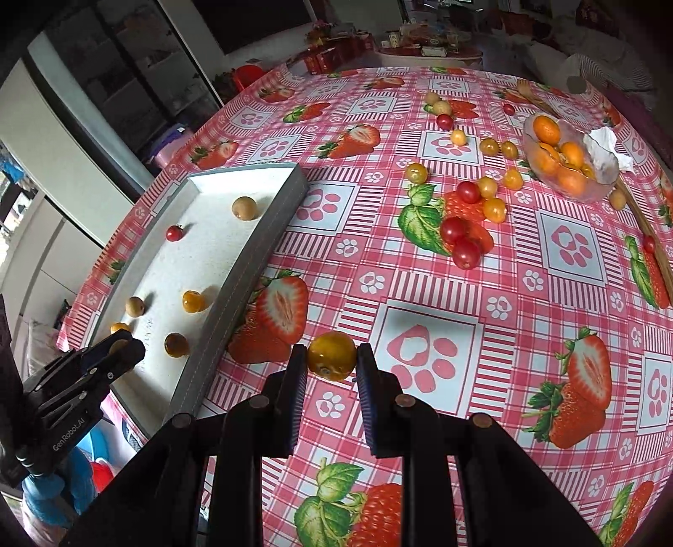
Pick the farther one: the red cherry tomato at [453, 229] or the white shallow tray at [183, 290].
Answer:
The white shallow tray is farther.
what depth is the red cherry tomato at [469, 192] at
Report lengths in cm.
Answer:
Roughly 19 centimetres.
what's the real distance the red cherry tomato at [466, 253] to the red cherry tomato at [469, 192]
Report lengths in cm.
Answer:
7 centimetres or so.
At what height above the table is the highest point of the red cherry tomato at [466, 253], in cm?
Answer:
Its top is 2 centimetres up.
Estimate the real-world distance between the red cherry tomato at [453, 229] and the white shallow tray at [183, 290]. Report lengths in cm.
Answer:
Around 27 centimetres.
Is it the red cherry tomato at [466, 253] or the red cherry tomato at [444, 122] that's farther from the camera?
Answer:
The red cherry tomato at [444, 122] is deeper.
